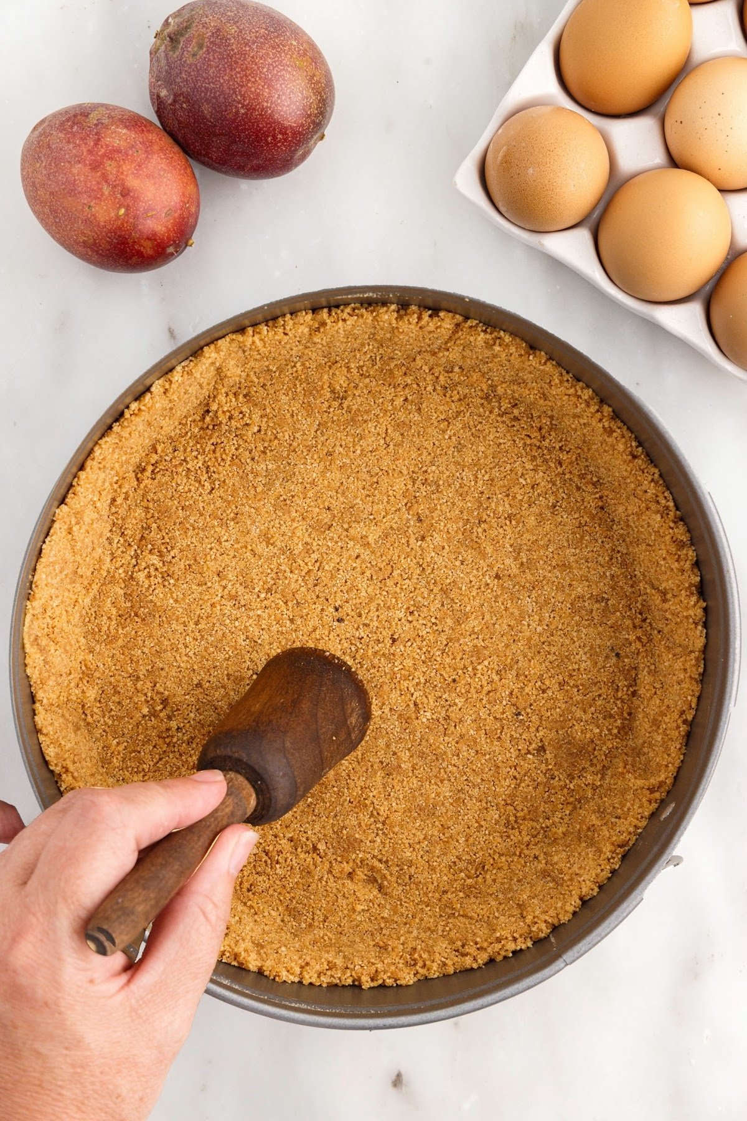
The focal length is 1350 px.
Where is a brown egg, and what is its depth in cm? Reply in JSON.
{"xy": [664, 235], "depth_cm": 44.7}
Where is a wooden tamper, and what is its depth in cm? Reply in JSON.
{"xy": [256, 775], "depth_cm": 42.5}
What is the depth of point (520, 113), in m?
0.460
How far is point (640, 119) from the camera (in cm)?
46.7
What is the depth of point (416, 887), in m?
0.487
